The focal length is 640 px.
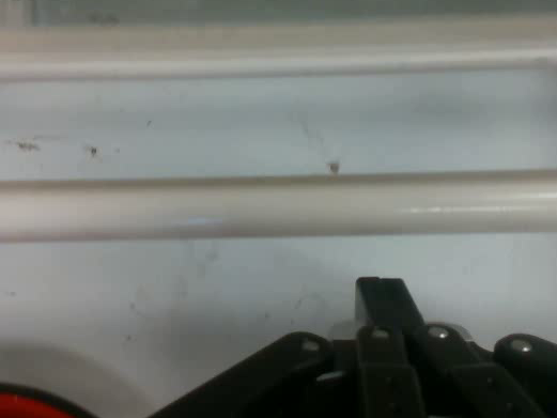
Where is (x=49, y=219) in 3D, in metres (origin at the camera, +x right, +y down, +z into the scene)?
(-0.067, 0.003, 0.191)

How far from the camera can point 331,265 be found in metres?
0.317

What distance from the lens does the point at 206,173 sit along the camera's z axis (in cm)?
34.6

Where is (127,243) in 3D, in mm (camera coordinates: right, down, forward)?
(-76, 17, 326)

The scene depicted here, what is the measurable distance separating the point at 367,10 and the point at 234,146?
0.429ft

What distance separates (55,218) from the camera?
0.190m

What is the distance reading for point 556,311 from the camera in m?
0.301

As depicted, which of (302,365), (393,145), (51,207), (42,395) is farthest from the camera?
(393,145)

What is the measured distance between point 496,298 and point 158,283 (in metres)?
0.160

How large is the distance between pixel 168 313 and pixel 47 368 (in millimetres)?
58

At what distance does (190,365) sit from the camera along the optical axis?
0.964ft

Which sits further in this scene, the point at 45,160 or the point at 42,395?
the point at 45,160

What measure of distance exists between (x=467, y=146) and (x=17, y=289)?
0.793 feet

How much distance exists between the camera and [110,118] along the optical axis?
36.6 centimetres

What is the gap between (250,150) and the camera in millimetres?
353

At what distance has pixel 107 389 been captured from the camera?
28.9cm

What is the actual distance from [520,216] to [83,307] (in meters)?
0.208

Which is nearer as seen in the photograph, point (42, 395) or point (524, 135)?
point (42, 395)

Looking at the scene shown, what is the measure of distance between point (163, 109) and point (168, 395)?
162mm

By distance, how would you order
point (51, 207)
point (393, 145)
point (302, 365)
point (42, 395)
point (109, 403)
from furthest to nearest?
point (393, 145) → point (109, 403) → point (42, 395) → point (51, 207) → point (302, 365)

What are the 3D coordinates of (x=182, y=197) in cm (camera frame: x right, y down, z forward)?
(-2.8, -0.3, 19.1)

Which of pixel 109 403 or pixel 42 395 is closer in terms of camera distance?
pixel 42 395

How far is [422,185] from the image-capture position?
0.622 feet
